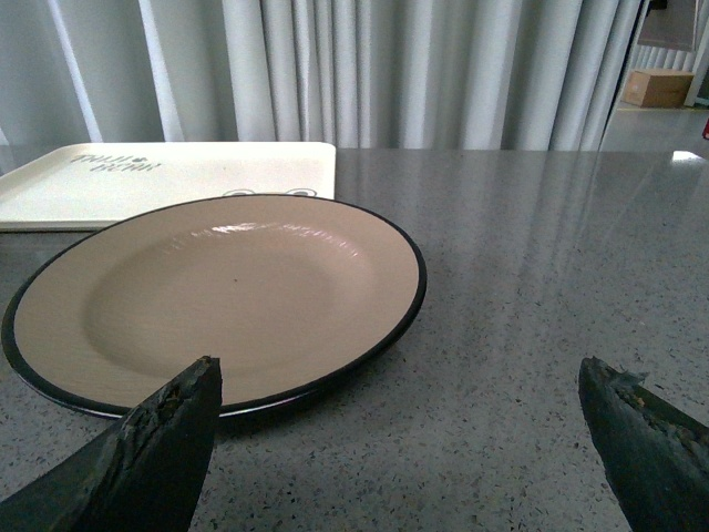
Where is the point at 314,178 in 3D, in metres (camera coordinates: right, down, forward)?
(-0.049, -0.112, 0.537)

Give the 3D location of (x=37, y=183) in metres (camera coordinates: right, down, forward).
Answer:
(-0.379, -0.105, 0.522)

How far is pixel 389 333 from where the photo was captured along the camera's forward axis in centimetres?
21.1

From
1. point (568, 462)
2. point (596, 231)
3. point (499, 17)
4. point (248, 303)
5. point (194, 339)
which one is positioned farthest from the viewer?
point (499, 17)

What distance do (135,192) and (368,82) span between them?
1.124ft

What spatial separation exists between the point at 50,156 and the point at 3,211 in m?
0.156

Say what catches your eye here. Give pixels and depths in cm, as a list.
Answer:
- plate (223, 288): 30.0 cm
- tray (167, 178): 53.6 cm

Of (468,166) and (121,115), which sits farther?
(121,115)

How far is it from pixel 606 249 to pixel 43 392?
0.412m

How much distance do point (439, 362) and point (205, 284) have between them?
0.539ft

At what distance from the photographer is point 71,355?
20.6 cm

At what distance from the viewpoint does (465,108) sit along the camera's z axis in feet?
2.209

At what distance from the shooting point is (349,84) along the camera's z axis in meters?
0.619

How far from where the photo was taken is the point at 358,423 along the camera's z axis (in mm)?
221

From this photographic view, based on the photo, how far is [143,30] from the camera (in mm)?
614

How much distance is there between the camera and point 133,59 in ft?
2.101

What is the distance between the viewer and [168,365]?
24.1 centimetres

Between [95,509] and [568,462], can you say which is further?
[568,462]
